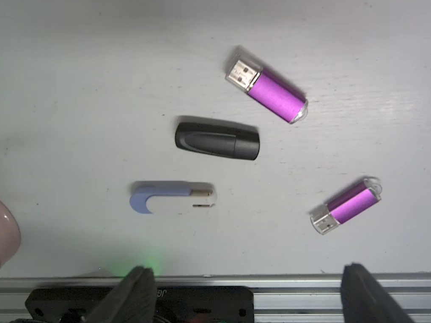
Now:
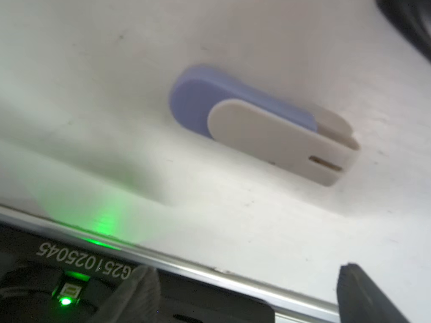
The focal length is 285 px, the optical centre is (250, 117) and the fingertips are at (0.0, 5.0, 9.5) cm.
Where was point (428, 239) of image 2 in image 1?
[290, 218]
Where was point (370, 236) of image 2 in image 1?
[261, 227]
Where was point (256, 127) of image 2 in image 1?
[166, 202]
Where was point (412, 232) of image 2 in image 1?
[279, 218]
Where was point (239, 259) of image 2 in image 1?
[211, 265]
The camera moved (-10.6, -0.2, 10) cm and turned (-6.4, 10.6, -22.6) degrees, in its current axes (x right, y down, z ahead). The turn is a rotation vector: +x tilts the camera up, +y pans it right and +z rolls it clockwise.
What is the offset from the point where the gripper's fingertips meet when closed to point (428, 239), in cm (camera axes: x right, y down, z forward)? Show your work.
Same point in image 1: (290, 218)
Lens distortion: small
Without the rotation = (290, 218) rotated by (6.4, -10.6, 22.6) degrees = (203, 182)
Parallax in x = 203 - 428 = -225 px
Pixels from centre = 203 - 250 = -47 px
Depth = (focal length * move right - pixels from centre * move ahead) / parallax = (285 * (-10.6) - (-47) * 10) / (-225) = (-3021 - (-470)) / (-225) = -2551 / (-225) = 11.3 cm
Right of the camera ~ 7.1 cm
Down from the camera ~ 4.5 cm
Offset = (right, down, depth) - fingertips = (7.1, 4.5, 11.3) - (0.0, 5.0, 9.5) = (7.1, -0.5, 1.8) cm
Between the fingers? no
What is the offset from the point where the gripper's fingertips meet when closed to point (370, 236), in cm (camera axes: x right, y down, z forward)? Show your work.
Same point in image 1: (261, 227)
Lens distortion: small
Without the rotation = (261, 227) rotated by (6.4, -10.6, 22.6) degrees = (173, 180)
Parallax in x = 173 - 370 = -197 px
Pixels from centre = 173 - 250 = -77 px
Depth = (focal length * move right - pixels from centre * move ahead) / parallax = (285 * (-10.6) - (-77) * 10) / (-197) = (-3021 - (-770)) / (-197) = -2251 / (-197) = 11.4 cm
Right of the camera ~ 4.8 cm
Down from the camera ~ 4.5 cm
Offset = (right, down, depth) - fingertips = (4.8, 4.5, 11.4) - (0.0, 5.0, 9.5) = (4.8, -0.5, 1.9) cm
Between the fingers? no
